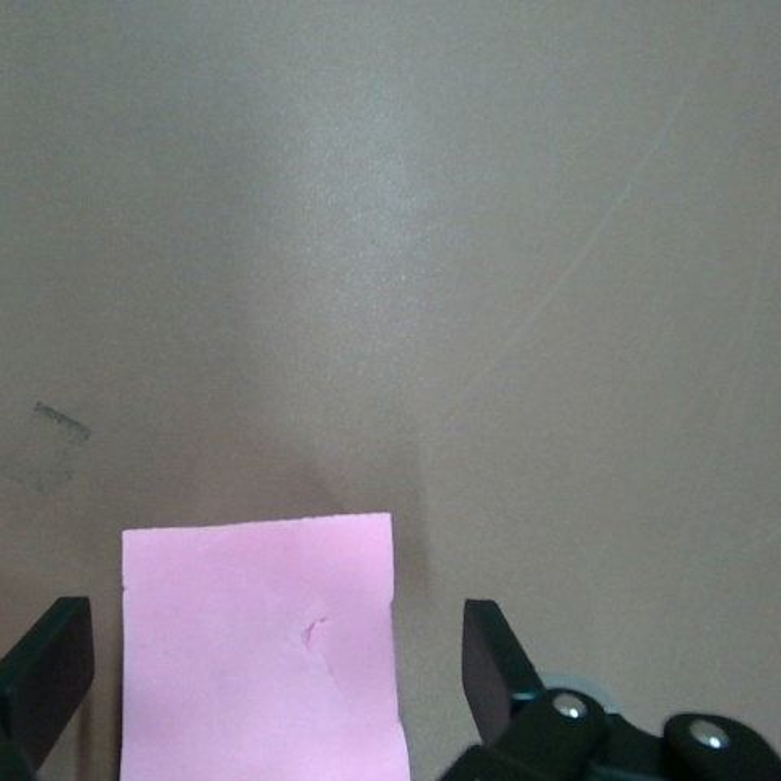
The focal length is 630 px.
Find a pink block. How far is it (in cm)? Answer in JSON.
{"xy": [259, 654], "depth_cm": 14.7}
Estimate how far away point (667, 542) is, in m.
0.20
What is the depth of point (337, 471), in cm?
20.3
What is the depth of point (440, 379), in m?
0.21
